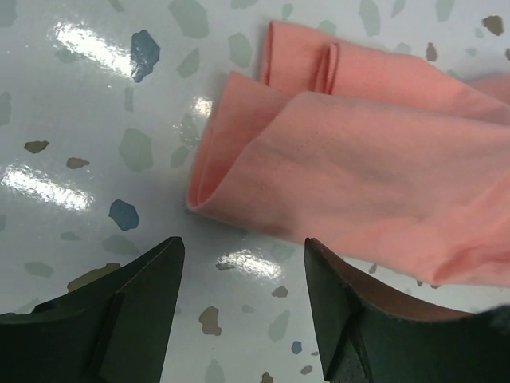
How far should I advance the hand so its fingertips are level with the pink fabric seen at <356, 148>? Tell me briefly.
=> Approximately 1.9 cm.
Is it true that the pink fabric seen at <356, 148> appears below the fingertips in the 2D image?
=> No.
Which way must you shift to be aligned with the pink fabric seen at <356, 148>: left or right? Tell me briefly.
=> Confirmed: right.
